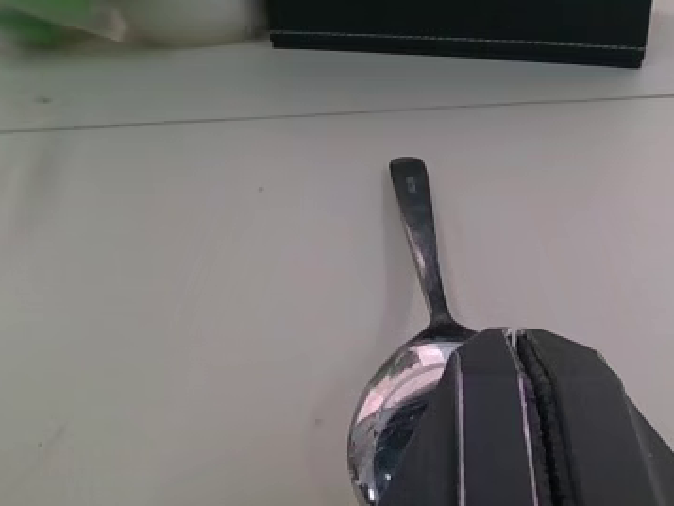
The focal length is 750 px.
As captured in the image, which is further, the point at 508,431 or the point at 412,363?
the point at 412,363

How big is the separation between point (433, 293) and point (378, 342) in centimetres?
2.2

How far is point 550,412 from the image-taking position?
0.232 ft

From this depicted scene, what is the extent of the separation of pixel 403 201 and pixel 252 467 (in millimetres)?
109

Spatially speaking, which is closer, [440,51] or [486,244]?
[486,244]

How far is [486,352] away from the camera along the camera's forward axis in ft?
0.265

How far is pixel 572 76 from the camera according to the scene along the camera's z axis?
35.5cm

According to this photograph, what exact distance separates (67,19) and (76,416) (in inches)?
11.31

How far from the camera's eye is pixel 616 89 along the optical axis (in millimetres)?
337

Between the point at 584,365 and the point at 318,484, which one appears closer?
the point at 584,365

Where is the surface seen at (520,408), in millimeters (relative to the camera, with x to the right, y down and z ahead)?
(18, 15, 71)

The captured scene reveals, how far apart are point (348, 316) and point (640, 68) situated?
0.245m

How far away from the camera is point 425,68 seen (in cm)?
37.3

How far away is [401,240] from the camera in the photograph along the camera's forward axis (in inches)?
8.66

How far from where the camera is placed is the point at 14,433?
6.57 inches

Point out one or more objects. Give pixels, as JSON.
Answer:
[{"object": "spoon bowl", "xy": [391, 404]}]

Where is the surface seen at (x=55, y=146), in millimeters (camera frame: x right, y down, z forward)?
(-113, -43, 316)

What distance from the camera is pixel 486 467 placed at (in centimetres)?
6.4
